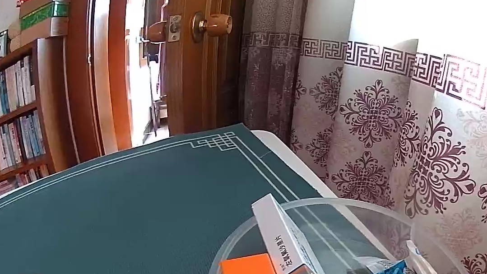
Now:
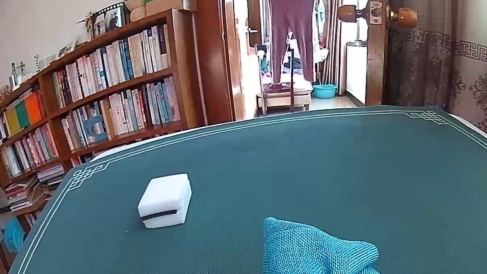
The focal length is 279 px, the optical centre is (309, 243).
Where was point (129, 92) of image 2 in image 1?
[6, 126]
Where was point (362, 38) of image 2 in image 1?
hidden
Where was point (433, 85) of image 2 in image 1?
[275, 93]
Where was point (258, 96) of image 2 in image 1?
[152, 108]
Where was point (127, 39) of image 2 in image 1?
[4, 71]
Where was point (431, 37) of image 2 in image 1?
[274, 39]
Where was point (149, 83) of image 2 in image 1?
[22, 116]
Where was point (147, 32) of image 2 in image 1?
[20, 63]
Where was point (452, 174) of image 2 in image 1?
[167, 235]
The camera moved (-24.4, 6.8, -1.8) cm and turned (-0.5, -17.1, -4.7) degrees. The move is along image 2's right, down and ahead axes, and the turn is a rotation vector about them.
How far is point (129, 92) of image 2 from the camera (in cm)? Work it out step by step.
In image 1: (6, 126)
Lens distortion: too large to triangulate
Estimated depth ≈ 91.6 cm
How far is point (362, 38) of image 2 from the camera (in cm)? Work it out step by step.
In image 1: hidden, so can't triangulate
Estimated depth ≈ 307.2 cm
